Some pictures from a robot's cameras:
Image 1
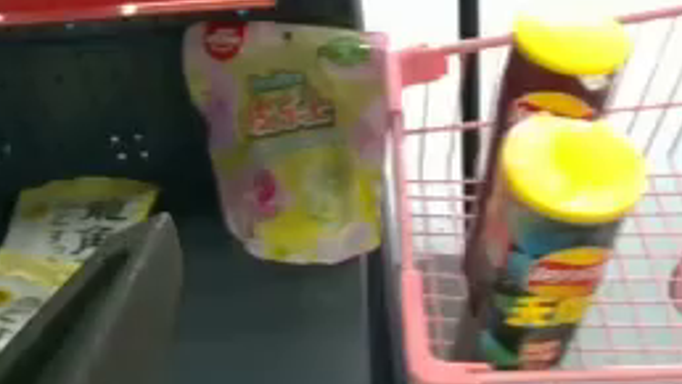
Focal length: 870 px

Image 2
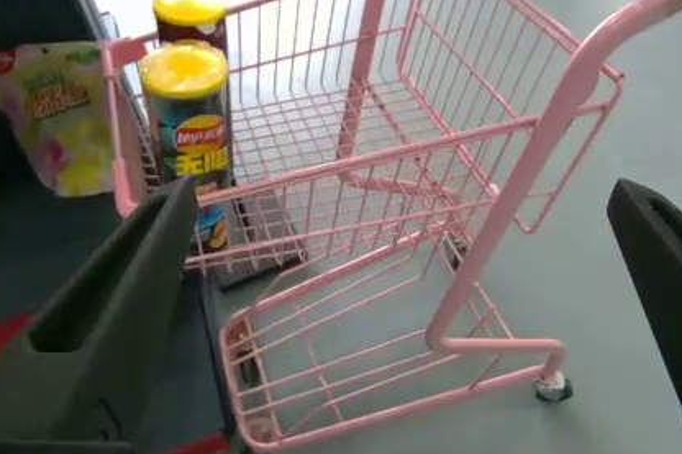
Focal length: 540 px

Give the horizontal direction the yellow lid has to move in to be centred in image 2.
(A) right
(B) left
(A)
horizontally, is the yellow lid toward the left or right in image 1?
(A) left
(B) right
(B)
